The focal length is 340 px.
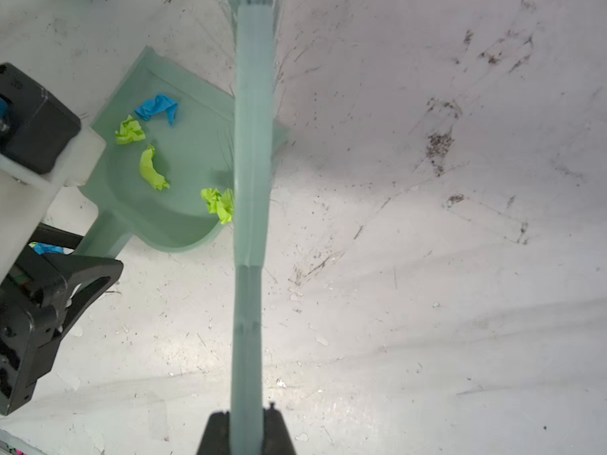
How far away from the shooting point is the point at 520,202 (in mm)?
247

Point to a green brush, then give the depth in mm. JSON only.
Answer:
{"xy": [254, 153], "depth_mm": 90}

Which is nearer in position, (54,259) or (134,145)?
(54,259)

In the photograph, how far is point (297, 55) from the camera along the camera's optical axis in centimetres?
26.6

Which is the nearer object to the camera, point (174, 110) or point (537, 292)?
point (537, 292)

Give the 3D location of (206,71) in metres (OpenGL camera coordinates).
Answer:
(-0.083, 0.122, -0.275)

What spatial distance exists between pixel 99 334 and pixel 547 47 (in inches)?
15.57

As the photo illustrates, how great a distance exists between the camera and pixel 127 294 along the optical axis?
11.11 inches

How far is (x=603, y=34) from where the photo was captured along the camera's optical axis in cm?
24.3

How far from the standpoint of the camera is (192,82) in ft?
0.888

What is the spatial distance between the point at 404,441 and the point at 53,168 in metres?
0.274

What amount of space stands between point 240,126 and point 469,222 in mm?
204

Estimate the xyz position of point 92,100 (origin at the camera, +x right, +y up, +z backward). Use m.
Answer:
(-0.198, 0.112, -0.289)

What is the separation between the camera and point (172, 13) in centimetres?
27.9

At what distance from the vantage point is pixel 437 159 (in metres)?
0.253

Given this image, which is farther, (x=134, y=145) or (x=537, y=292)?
(x=134, y=145)

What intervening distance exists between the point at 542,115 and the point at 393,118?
0.087 metres

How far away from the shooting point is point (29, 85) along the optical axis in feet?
0.400
